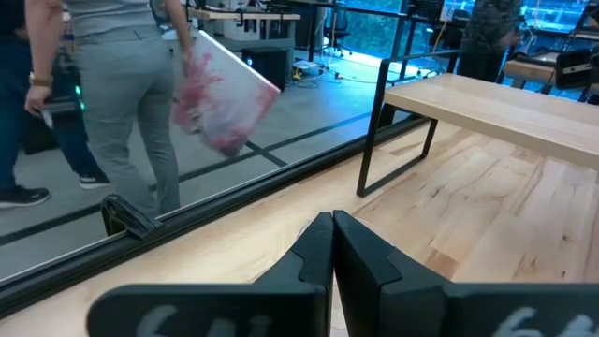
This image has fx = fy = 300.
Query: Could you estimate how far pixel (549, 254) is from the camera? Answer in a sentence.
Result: That's 35.5 cm.
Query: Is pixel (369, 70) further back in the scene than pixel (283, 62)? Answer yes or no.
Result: Yes
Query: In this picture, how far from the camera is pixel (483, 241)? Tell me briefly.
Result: 36.5 cm or so.
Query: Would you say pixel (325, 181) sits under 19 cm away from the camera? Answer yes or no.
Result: No
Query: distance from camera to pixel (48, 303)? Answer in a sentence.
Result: The camera is 25.5 cm from pixel (48, 303).
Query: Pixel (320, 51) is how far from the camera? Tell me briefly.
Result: 503.8 cm or so.
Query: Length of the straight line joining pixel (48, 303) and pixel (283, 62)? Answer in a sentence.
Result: I get 354.6 cm.
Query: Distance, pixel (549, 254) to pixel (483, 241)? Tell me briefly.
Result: Estimated: 7.5 cm.
